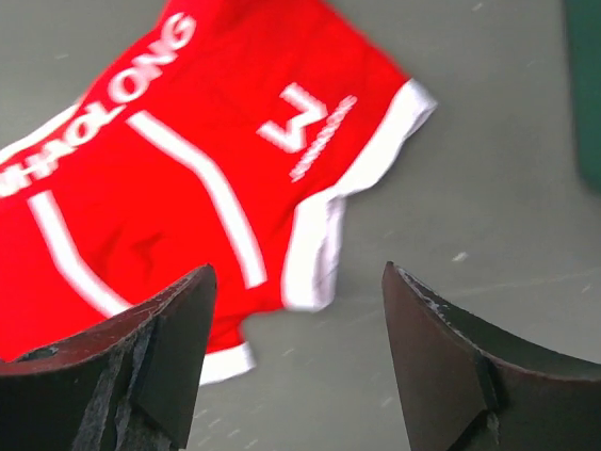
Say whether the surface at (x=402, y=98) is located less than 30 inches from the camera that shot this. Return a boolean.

true

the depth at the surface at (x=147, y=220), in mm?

286 millimetres

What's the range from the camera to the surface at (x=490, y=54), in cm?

27.6 centimetres

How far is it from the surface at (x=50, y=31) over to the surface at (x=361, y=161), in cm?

23.5 centimetres

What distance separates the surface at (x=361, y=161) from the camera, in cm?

26.8 centimetres

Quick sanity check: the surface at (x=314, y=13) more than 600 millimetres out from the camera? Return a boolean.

false

